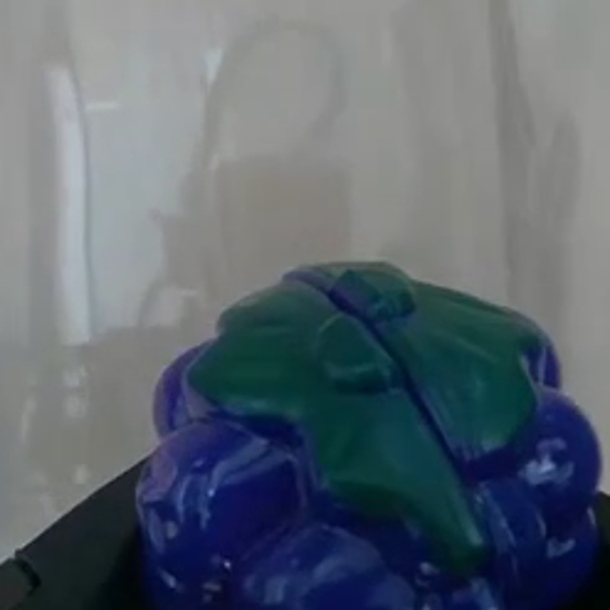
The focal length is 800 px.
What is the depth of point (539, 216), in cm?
13.6
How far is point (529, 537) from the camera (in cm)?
7.1
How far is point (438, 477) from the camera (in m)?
0.07
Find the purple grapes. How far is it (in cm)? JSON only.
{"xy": [354, 517], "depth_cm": 6.7}
